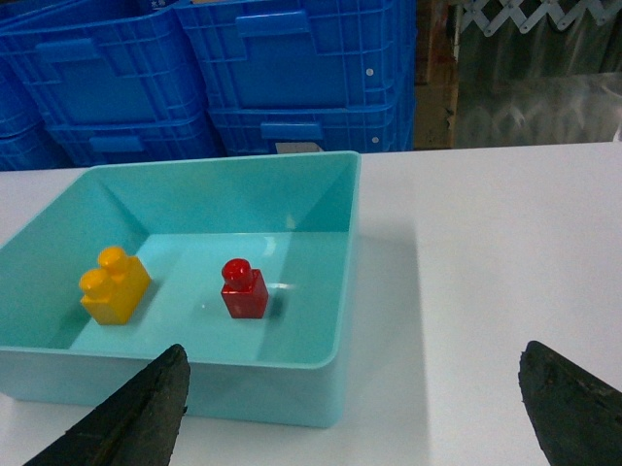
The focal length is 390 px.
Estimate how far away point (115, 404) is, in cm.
7.6
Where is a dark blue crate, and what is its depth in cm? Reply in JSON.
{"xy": [100, 145], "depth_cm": 72.0}
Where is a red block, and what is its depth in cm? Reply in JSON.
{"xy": [245, 291], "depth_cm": 34.7}
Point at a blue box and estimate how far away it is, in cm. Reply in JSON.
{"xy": [279, 213], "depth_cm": 43.4}
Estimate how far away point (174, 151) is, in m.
0.707
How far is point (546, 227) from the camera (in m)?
0.410
